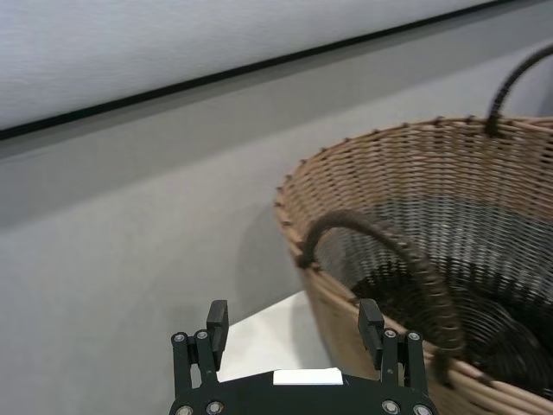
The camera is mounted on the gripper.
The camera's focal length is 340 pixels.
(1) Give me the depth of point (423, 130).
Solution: About 45.3 cm.
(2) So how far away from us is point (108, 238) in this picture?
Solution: About 51.8 cm.
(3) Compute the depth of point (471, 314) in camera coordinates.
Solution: About 49.7 cm.
